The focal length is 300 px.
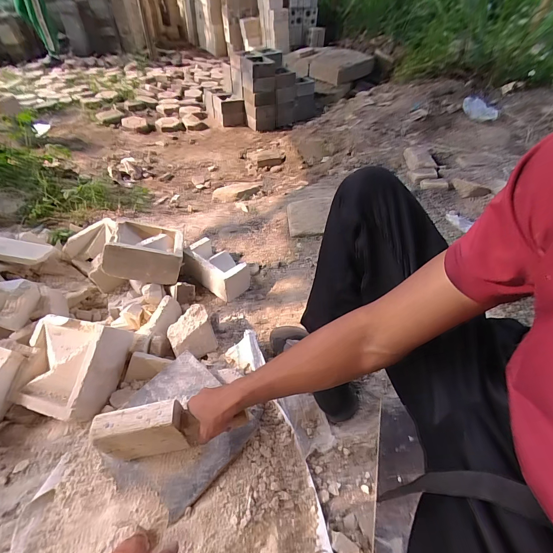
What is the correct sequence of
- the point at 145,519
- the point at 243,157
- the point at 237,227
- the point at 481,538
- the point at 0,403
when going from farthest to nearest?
the point at 243,157
the point at 237,227
the point at 0,403
the point at 145,519
the point at 481,538

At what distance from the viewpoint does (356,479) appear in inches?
23.43

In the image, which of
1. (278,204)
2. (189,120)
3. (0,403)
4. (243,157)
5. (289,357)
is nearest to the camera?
(289,357)

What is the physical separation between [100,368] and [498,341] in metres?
0.740

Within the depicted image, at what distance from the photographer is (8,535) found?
51.4cm

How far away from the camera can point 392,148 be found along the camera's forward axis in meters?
1.721

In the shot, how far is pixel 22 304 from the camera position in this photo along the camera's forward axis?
72.0 centimetres

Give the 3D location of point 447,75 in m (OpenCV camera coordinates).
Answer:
(1.267, -1.496, 2.248)

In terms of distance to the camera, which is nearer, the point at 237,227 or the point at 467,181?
the point at 237,227

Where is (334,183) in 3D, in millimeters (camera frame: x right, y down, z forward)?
(283, -458, 1481)

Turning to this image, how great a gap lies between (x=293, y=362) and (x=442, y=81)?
2.645 m

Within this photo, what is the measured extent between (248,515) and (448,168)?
160.5cm

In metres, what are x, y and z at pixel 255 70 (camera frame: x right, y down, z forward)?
(-0.168, -1.616, 2.364)

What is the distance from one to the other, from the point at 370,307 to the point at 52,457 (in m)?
0.699

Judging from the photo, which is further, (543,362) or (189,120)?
(189,120)

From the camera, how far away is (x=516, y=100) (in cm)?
201.6

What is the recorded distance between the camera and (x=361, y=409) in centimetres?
68.7

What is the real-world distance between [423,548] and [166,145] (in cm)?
260.4

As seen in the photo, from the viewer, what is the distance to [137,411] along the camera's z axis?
514 mm

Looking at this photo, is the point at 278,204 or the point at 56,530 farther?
the point at 278,204

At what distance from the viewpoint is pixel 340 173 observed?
1.573 m

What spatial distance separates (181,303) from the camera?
896mm

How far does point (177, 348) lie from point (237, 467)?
30.0cm
